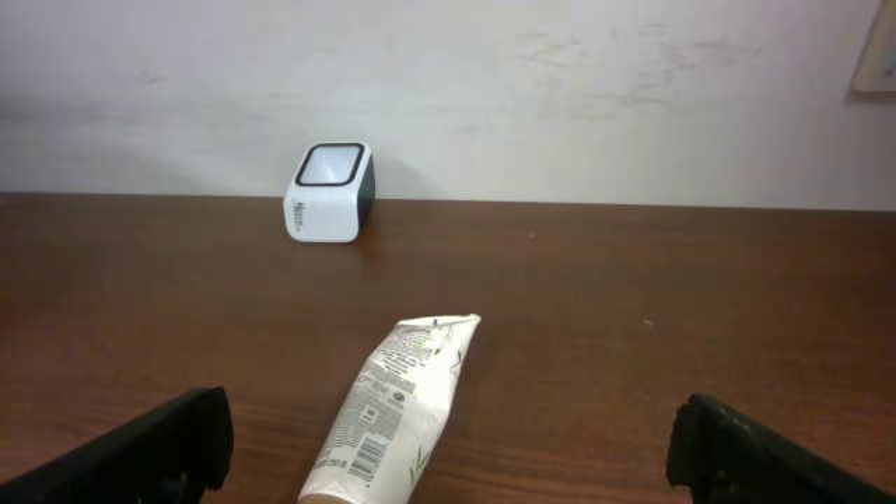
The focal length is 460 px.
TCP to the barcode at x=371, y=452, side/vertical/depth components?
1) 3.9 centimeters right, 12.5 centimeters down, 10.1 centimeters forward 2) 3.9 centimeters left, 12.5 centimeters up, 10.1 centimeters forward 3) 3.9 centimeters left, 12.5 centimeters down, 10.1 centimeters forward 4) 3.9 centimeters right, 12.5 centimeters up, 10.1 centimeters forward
3
